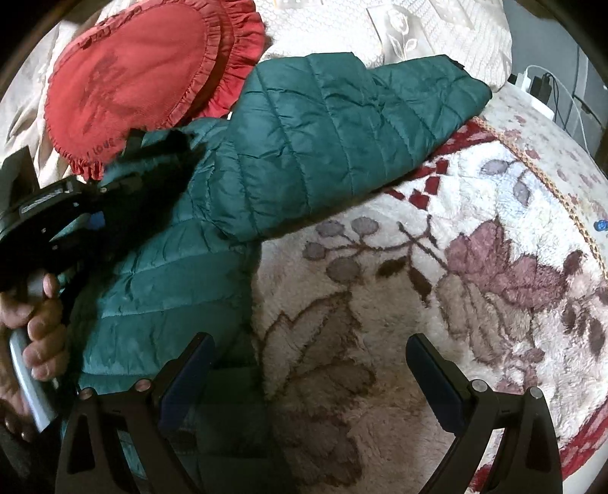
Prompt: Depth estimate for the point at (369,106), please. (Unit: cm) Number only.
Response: 19.7

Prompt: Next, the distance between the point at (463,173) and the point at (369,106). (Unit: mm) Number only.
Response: 127

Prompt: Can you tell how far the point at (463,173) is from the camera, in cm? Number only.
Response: 20.3

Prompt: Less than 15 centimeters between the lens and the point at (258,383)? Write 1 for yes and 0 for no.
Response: 1

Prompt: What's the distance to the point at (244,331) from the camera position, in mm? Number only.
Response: 134

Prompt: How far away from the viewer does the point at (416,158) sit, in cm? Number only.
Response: 22.8

